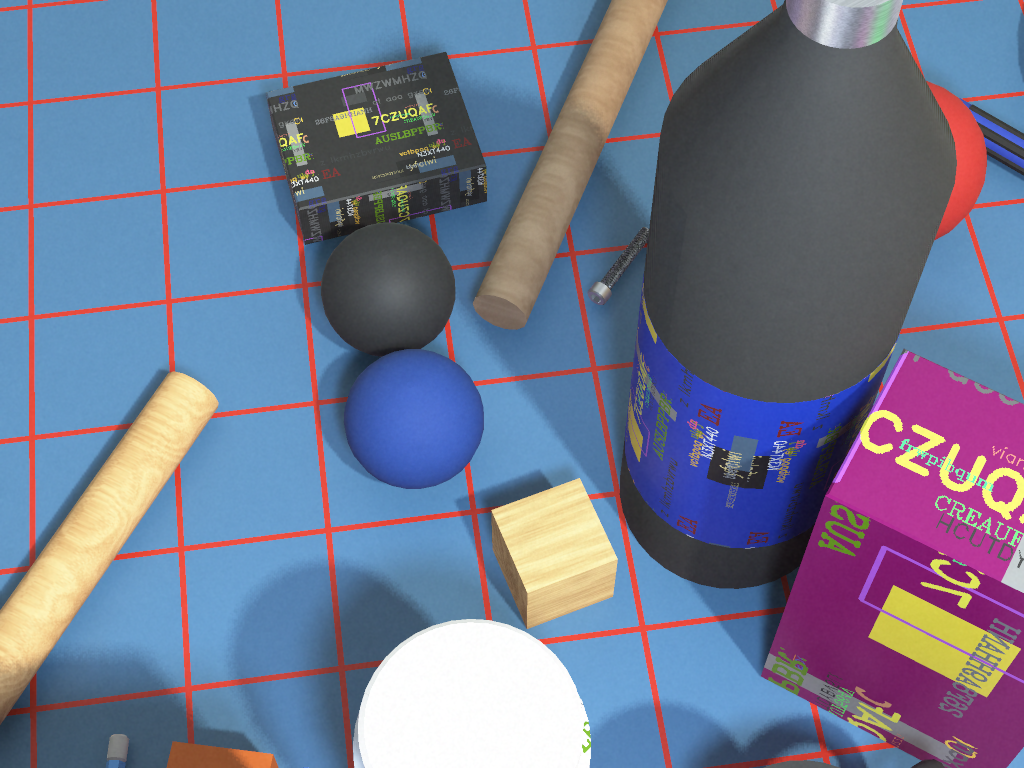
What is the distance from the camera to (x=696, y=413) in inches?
23.10

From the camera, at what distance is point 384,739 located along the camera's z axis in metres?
0.525

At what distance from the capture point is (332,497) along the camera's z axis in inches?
28.29

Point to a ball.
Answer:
(414, 419)

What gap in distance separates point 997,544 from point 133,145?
1.495 ft

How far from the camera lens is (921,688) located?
2.008 ft

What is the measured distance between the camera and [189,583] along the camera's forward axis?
700mm

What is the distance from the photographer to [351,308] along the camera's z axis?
711mm

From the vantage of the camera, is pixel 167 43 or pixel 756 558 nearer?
pixel 756 558

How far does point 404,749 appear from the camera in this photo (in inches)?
20.62

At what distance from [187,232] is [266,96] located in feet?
0.234

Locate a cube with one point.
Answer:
(553, 553)

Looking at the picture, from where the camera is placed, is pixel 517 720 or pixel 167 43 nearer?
pixel 517 720

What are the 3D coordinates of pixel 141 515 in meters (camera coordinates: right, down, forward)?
(-0.149, 0.053, 0.701)

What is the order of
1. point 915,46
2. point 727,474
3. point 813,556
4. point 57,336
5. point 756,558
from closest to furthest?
point 813,556 < point 727,474 < point 756,558 < point 57,336 < point 915,46

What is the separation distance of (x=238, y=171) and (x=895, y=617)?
1.245 ft

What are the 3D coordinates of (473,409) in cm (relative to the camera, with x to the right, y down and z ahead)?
(-1.5, 1.0, 69.0)

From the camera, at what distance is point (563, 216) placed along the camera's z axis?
0.763 m

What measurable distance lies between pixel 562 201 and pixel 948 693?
0.278m
